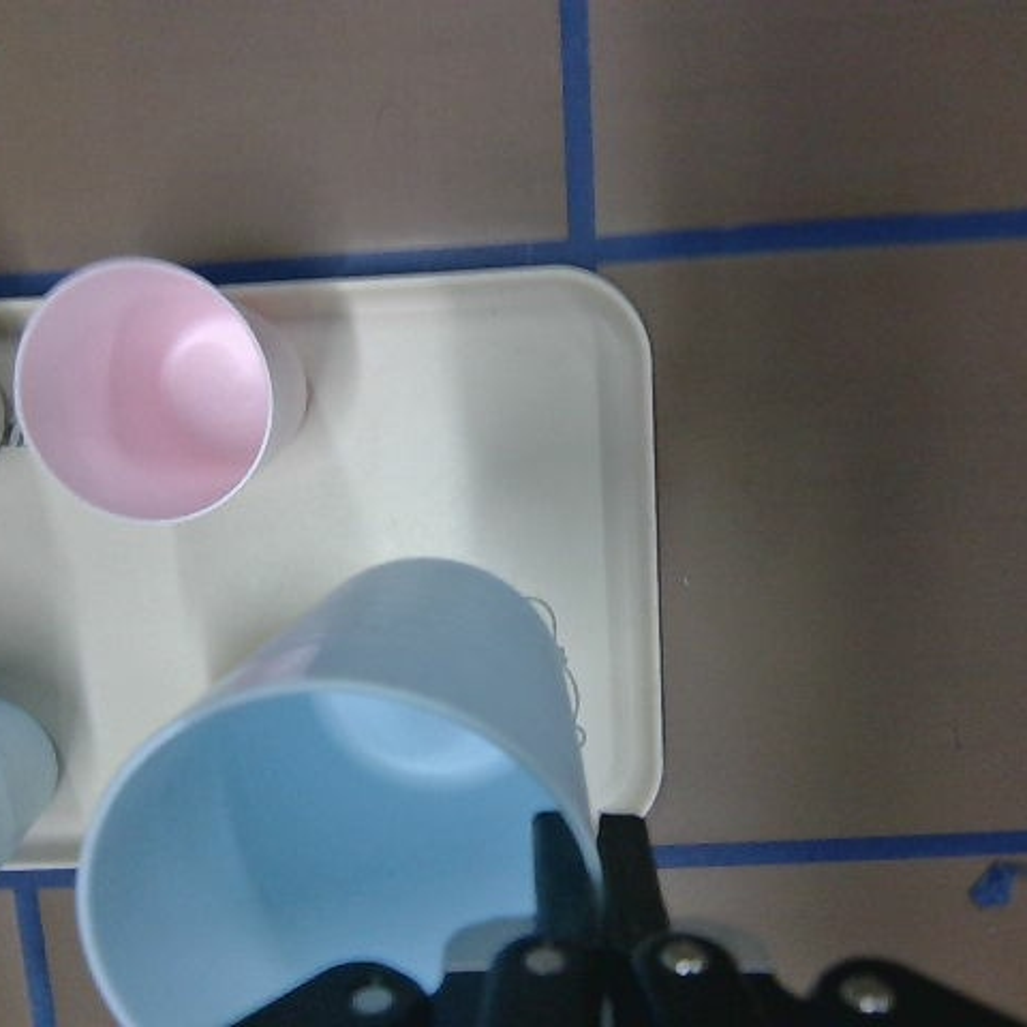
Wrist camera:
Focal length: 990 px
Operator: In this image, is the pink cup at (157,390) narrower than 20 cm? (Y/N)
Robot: Y
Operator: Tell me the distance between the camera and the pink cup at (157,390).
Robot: approx. 36.6 cm
